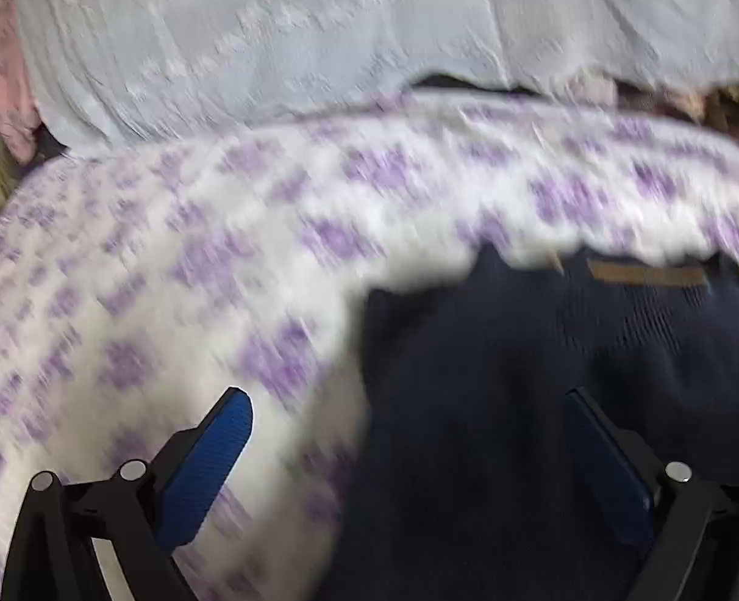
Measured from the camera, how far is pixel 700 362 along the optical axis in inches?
4.82

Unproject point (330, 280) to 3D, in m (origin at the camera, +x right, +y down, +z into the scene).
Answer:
(-0.023, -0.012, 0.223)

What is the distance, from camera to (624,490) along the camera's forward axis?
63 mm

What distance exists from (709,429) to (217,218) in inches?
13.47

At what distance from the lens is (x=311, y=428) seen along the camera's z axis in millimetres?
160

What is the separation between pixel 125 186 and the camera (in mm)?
407

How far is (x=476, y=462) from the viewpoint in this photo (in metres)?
0.129

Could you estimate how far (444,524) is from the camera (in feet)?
0.358

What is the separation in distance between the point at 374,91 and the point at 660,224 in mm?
400

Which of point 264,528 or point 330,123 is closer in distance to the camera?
point 264,528

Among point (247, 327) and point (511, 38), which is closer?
point (247, 327)

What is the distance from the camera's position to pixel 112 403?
0.540 feet

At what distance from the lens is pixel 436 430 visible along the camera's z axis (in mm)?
138

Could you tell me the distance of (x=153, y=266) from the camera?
25.7 centimetres

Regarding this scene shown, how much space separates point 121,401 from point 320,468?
11.6cm

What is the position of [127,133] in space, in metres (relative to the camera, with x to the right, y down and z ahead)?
(-0.482, -0.316, 0.569)

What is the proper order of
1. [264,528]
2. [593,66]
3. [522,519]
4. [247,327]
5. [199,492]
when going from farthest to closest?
[593,66]
[247,327]
[264,528]
[522,519]
[199,492]

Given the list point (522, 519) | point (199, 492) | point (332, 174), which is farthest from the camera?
point (332, 174)

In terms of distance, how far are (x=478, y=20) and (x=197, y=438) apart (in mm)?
513

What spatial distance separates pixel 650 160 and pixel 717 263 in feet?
0.423

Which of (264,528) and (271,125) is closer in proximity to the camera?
(264,528)

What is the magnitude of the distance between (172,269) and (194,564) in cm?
20.1

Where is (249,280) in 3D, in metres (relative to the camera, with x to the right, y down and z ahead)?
(-0.075, -0.012, 0.224)
